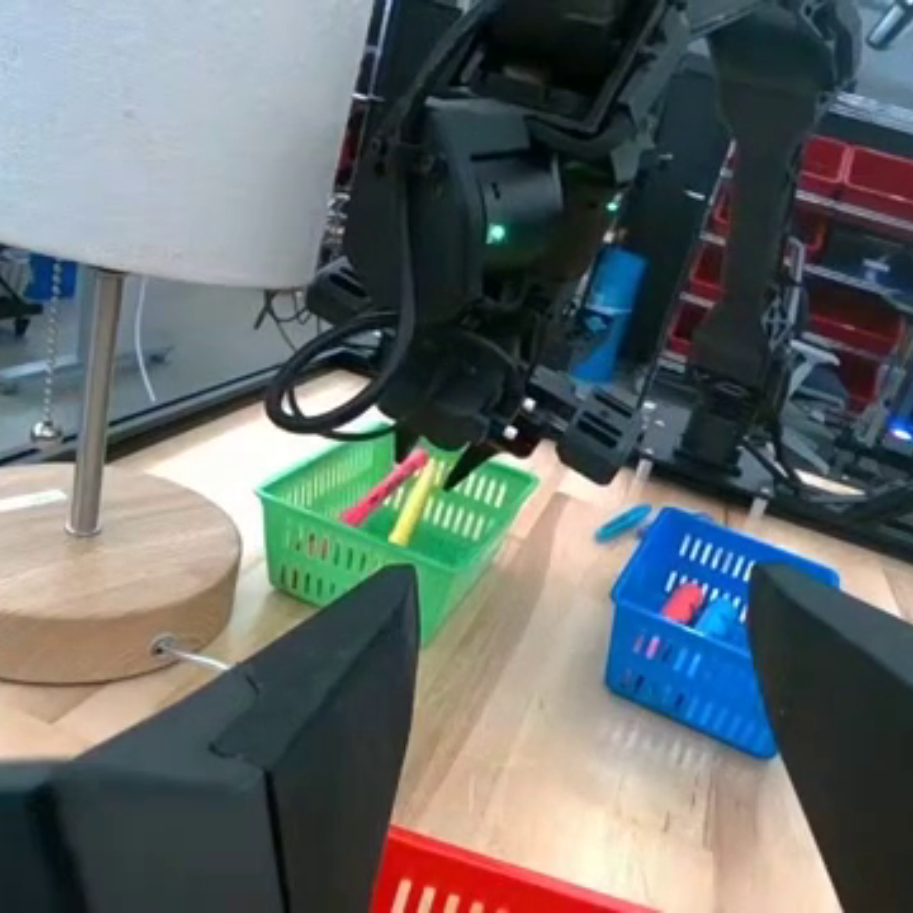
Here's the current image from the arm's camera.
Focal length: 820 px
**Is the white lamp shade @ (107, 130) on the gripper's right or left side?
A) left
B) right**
A

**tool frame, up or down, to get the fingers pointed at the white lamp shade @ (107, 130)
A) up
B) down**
A

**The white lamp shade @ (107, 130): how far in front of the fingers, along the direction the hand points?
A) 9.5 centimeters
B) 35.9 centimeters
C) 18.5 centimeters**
C

